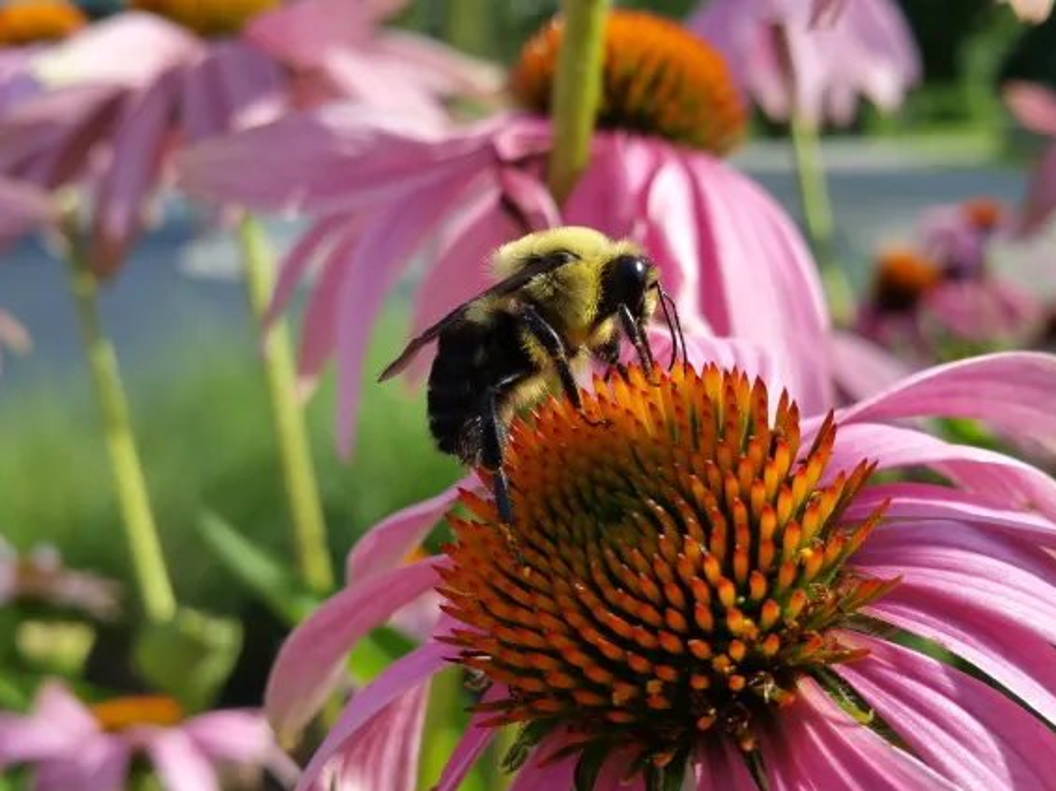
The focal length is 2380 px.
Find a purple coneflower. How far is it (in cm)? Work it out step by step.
Position in the image: (513, 197)
Edges: (182, 186), (770, 202)
Size in the image = √((770 − 182)² + (202 − 186)²) = 588 px
True size ≈ 5.2 cm
Depth = focal length × true size / size in the image = 2380 × 5.2 / 588 = 21.0 cm
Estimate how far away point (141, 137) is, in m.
0.276
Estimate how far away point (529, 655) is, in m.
0.162
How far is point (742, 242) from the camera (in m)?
0.213
